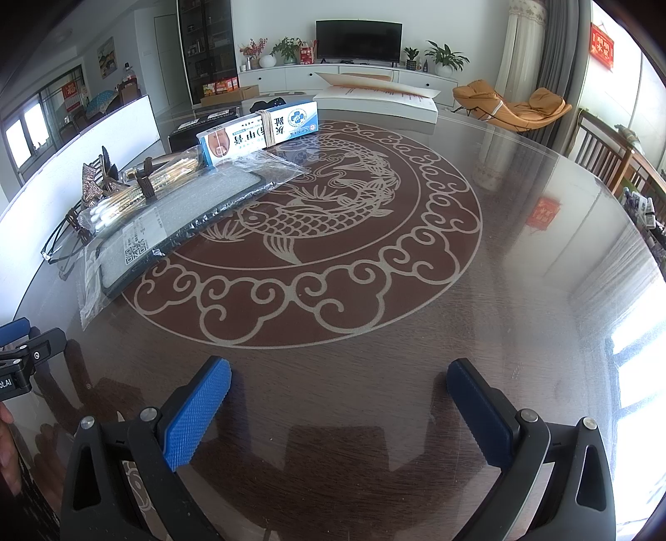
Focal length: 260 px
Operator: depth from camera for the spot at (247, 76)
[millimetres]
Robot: I'd estimate 2093 millimetres.
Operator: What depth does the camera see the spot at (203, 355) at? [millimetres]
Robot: Depth: 117 millimetres.
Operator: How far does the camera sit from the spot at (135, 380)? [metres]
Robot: Estimated at 0.105 metres.
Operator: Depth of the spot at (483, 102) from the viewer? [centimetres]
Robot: Somewhere near 121.6 centimetres.
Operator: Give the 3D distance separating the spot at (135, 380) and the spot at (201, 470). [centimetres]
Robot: It's about 6.5 centimetres.
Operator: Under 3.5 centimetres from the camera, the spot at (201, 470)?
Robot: No
